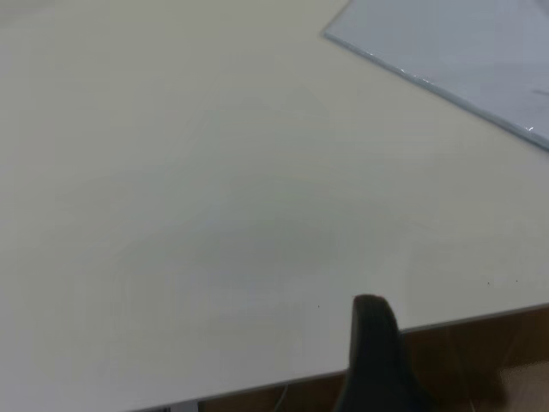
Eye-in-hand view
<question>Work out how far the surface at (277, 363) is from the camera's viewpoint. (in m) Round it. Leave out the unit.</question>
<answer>0.45</answer>
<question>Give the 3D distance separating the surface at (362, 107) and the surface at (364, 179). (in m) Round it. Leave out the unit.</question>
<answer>0.09</answer>
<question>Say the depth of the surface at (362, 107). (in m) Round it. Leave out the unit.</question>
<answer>0.57</answer>
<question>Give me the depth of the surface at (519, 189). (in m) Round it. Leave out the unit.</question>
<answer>0.52</answer>
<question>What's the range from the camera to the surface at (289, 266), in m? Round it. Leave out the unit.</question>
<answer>0.49</answer>
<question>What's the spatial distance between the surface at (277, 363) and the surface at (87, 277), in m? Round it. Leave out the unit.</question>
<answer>0.19</answer>
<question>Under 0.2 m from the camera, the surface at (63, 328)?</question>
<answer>No.</answer>
